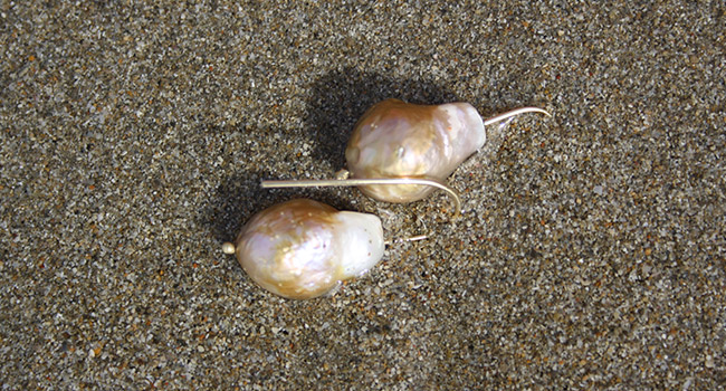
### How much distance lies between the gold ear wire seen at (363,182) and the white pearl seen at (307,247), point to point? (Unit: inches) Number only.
0.4

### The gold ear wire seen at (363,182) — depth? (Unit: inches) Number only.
3.5

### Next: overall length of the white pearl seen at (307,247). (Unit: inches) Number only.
0.7

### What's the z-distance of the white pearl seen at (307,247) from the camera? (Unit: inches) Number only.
3.4

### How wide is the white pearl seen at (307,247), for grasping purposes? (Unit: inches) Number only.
0.5

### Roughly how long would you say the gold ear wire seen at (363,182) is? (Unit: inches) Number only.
0.9

